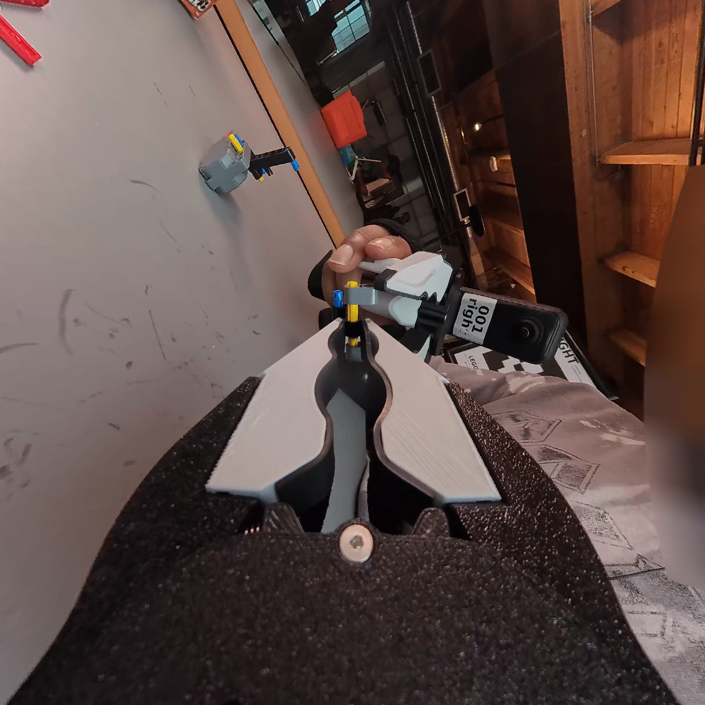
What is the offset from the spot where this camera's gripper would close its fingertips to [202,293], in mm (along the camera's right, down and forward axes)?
(-97, -24, 39)

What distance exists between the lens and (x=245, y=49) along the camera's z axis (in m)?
0.494

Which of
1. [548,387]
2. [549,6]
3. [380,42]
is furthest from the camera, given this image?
[380,42]

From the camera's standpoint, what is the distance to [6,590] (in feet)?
0.252

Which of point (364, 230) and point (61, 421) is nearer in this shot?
point (61, 421)

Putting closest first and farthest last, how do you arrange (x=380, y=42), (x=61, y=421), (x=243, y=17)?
(x=61, y=421) < (x=243, y=17) < (x=380, y=42)

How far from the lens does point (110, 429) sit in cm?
11.3

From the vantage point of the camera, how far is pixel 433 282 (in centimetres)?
16.9

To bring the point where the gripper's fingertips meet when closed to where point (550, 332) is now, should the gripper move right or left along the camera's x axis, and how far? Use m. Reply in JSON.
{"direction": "right", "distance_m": 0.146}

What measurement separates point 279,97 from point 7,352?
62.9 cm

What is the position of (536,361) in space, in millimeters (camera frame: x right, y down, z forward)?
(141, 7, 226)

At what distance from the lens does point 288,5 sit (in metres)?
3.150

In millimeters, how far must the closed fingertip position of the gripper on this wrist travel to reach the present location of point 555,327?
161

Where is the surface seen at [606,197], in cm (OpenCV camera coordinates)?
(287.6, -175.7, 335.0)

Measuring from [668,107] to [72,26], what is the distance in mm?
4312

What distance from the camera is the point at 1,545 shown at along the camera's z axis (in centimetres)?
7.9

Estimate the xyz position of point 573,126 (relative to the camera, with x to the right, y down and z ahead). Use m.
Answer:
(2.257, -2.306, 3.018)

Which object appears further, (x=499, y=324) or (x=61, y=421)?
(x=499, y=324)

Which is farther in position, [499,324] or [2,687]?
[499,324]

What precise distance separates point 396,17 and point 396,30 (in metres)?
0.116

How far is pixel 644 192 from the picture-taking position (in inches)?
123.48

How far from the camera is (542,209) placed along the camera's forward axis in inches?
144.92

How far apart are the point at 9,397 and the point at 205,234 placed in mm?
162

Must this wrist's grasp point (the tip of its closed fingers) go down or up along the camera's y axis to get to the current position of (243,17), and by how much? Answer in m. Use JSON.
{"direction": "up", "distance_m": 0.530}

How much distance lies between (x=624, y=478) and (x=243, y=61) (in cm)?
77.5

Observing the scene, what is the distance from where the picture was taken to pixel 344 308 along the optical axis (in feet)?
0.461

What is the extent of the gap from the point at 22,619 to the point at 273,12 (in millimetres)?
4725
